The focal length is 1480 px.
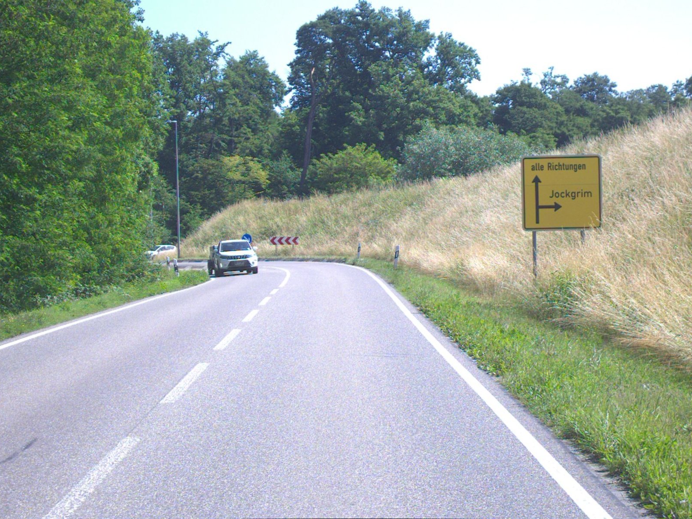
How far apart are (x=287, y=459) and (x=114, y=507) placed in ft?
6.18

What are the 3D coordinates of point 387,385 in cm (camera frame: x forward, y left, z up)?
(1438, -40, -121)

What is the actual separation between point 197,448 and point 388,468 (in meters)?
1.59

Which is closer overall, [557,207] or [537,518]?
[537,518]

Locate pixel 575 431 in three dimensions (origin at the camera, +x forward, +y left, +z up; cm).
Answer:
(1101, -171, -127)

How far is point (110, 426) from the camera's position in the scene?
37.2 feet

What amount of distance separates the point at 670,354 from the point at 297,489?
27.3 ft

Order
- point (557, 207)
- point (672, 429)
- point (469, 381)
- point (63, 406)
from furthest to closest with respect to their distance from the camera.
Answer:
1. point (557, 207)
2. point (469, 381)
3. point (63, 406)
4. point (672, 429)

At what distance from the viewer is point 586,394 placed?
39.2 feet

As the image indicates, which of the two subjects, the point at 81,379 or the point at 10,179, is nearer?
the point at 81,379

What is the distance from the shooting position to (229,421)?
11.8 meters

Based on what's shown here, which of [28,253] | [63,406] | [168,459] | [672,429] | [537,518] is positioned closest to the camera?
[537,518]

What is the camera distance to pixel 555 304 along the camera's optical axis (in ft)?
85.7

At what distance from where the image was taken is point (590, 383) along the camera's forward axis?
497 inches

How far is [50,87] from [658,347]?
799 inches

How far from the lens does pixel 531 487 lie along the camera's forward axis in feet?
28.9

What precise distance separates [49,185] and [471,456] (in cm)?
2633

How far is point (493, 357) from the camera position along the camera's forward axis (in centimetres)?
1710

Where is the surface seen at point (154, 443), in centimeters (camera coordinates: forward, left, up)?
(1039, 134, -128)

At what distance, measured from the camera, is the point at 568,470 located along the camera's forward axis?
31.1 ft

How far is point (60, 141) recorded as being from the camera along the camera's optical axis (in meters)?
35.0

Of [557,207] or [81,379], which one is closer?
[81,379]

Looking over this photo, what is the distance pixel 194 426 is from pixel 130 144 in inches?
1364
